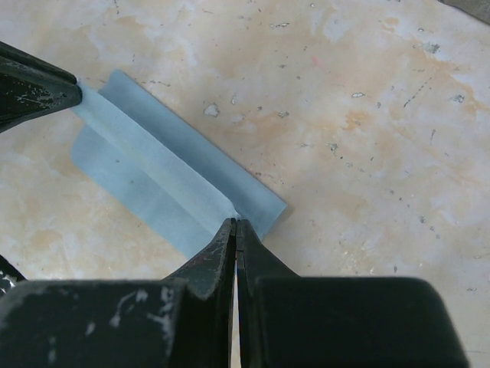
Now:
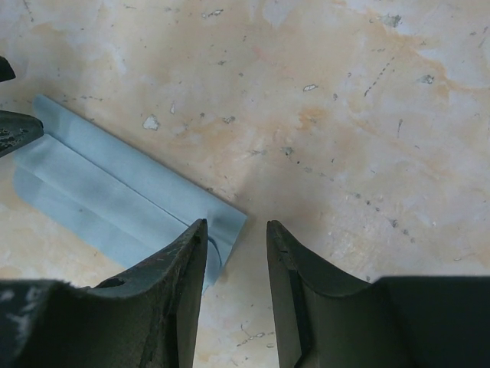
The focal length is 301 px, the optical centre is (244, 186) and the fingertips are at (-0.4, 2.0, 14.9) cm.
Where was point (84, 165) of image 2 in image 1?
[144, 142]
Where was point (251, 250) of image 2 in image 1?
[290, 233]
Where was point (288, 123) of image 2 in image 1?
[335, 123]
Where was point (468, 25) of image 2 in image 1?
out of view
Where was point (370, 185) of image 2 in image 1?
[403, 184]
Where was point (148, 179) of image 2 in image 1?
[202, 159]
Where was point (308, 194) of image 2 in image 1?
[348, 187]
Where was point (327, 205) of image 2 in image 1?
[363, 198]
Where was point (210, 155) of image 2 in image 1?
[262, 143]
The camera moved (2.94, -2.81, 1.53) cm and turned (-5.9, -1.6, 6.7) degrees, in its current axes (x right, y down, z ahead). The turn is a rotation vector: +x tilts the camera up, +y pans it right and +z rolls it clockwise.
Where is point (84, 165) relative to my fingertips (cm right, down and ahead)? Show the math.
Same point in image 1: (144, 142)
Lens distortion: small
With the camera's turn undone = (144, 142) rotated by (5.9, 1.6, -6.7) degrees = (145, 122)
Disparity in x = 145 - 84 = 61 px
Pixels from centre = 145 - 244 = -99 px
Depth = (focal length · move right - pixels from centre · move ahead) / disparity = (301 · 2.94 - (-99) · 1.53) / 61 = (884.94 - (-151.47)) / 61 = 1036.41 / 61 = 17.0 cm
Right of the camera = (x - centre x) · depth / focal length = (84 - 244) · 17.0 / 301 = -9.0 cm
Down from the camera = (y - centre y) · depth / focal length = (165 - 186) · 17.0 / 301 = -1.2 cm
From the fingertips = (right, down, depth) - fingertips = (-9.0, -1.2, 17.0) - (-0.4, 2.0, 14.9) = (-8.6, -3.2, 2.1) cm
Between the fingers? no
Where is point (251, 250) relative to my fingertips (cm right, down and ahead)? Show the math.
Same point in image 1: (290, 233)
Lens distortion: small
With the camera's turn undone = (290, 233) rotated by (5.9, 1.6, -6.7) degrees = (301, 196)
Disparity in y = 196 - 250 = -54 px
Pixels from centre = 196 - 186 = 10 px
Depth = (focal length · move down - pixels from centre · move ahead) / disparity = (301 · (-2.81) - 10 · 1.53) / (-54) = (-845.81 - 15.3) / (-54) = -861.11 / (-54) = 15.9 cm
Right of the camera = (x - centre x) · depth / focal length = (251 - 244) · 15.9 / 301 = 0.4 cm
Down from the camera = (y - centre y) · depth / focal length = (250 - 186) · 15.9 / 301 = 3.4 cm
From the fingertips = (right, down, depth) - fingertips = (0.4, 3.4, 15.9) - (-0.4, 2.0, 14.9) = (0.8, 1.4, 1.0) cm
Between the fingers? maybe
